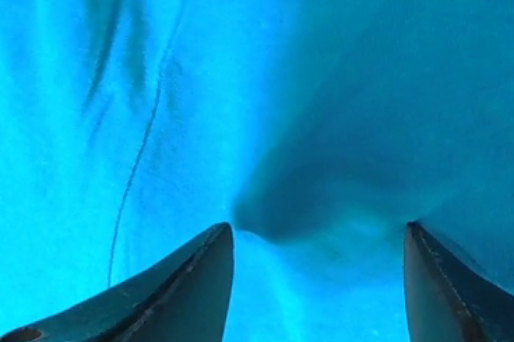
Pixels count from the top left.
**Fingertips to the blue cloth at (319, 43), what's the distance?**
Approximately 5.3 cm

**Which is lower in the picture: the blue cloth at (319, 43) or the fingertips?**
The fingertips

